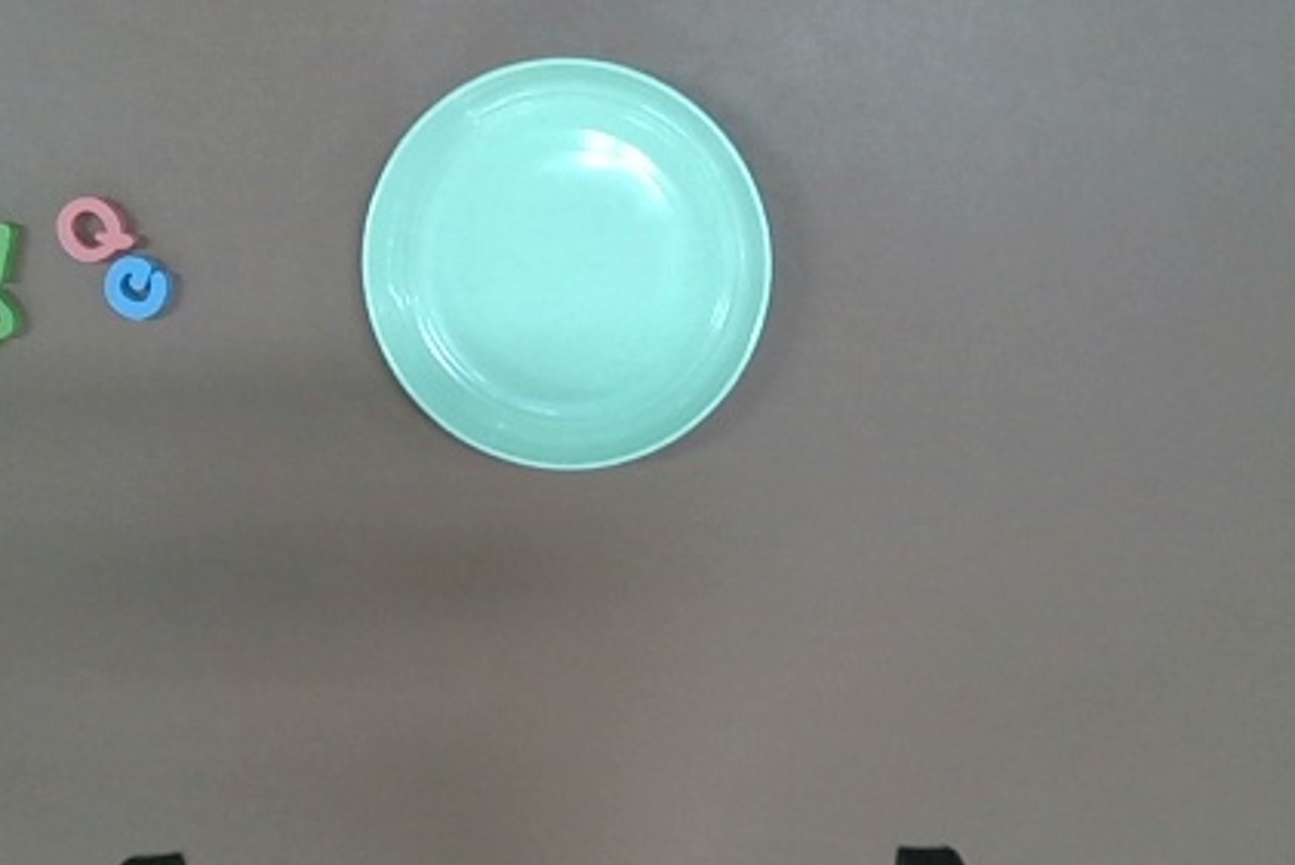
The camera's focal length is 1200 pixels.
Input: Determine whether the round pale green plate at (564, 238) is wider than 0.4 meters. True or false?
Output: False
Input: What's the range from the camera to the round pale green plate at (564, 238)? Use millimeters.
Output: 596 millimeters
